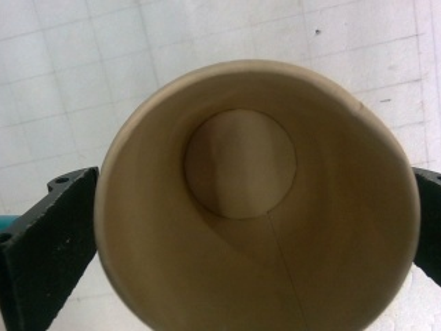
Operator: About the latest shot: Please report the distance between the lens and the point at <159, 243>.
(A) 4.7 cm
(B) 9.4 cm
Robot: (B) 9.4 cm
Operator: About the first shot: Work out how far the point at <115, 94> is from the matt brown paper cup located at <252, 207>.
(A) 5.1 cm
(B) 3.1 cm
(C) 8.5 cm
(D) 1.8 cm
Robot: (C) 8.5 cm
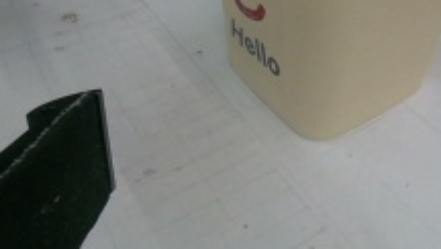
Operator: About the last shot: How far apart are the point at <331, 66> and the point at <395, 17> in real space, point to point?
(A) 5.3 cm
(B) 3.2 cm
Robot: (A) 5.3 cm
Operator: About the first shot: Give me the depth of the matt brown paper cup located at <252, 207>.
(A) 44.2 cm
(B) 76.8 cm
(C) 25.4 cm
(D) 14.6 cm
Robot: (D) 14.6 cm
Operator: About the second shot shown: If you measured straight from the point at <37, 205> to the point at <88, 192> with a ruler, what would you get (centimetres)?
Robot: 1.8 cm
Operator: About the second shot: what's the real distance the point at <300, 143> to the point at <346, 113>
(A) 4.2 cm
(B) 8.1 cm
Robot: (A) 4.2 cm
